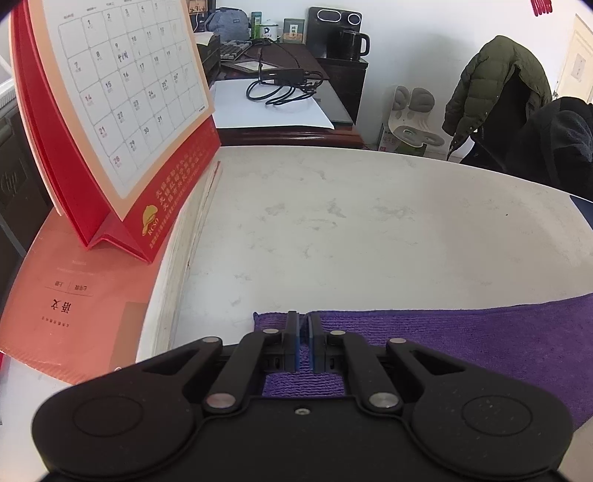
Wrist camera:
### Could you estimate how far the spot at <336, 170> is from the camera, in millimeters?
around 318 mm

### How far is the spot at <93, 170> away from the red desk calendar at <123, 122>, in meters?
around 0.039 m

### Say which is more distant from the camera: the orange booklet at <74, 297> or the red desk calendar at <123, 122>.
the orange booklet

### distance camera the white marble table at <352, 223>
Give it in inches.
around 10.4 in

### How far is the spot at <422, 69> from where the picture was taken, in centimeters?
around 139.6 cm

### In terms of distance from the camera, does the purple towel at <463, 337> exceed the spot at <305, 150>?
no

